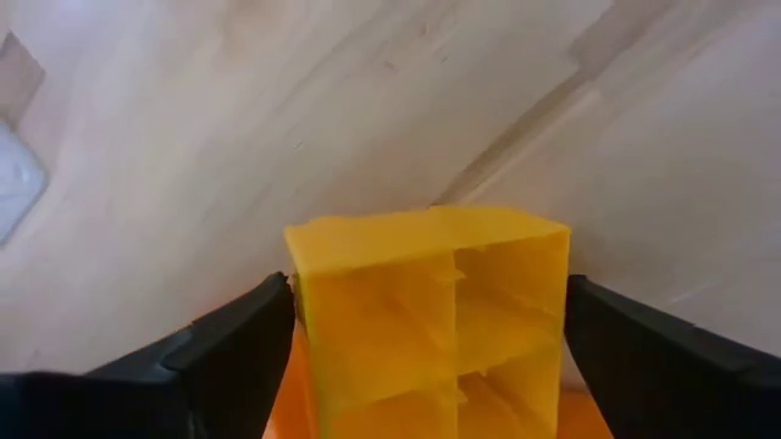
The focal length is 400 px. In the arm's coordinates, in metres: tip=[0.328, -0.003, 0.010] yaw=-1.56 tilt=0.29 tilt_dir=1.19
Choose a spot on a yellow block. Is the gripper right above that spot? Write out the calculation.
Yellow block: at (430, 320)
Spot straight below the gripper: (430, 292)
Error right in the picture ≈ 0.003 m
Error up in the picture ≈ 0.000 m
Picture right, in the arm's axes = (cos(yaw), sin(yaw)) = (cos(-1.56), sin(-1.56)) = (0.011, -1.000)
Picture up, in the arm's axes = (-sin(yaw), cos(yaw)) = (1.000, 0.011)
Move = error right × picture right + error up × picture up = 0.003 × (0.011, -1.000) + 0.000 × (1.000, 0.011) = (0.000, -0.003) m
New position = tip + move = (0.328, -0.003) + (0.000, -0.003) = (0.328, -0.006) m
Distance to move = √(0.000² + (-0.003)²) = 0.003 m
Lined up (within 0.02 m)? 0.003 < 0.02, so yes
